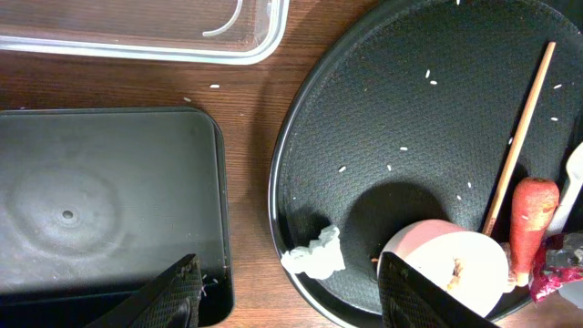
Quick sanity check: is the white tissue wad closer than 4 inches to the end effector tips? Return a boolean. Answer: False
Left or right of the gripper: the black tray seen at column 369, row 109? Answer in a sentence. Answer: Aligning the TCP with the black tray seen at column 369, row 109 requires a shift to the right.
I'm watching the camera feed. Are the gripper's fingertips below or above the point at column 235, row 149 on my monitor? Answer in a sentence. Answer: The gripper's fingertips appear below the point at column 235, row 149 in the photo.
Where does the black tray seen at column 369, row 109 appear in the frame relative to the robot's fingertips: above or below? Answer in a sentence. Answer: The black tray seen at column 369, row 109 appears above the robot's fingertips in the frame.
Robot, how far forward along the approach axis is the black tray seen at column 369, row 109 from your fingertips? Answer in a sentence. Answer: In the pointing direction, the distance still to close between the jaws and the black tray seen at column 369, row 109 is 7 inches.
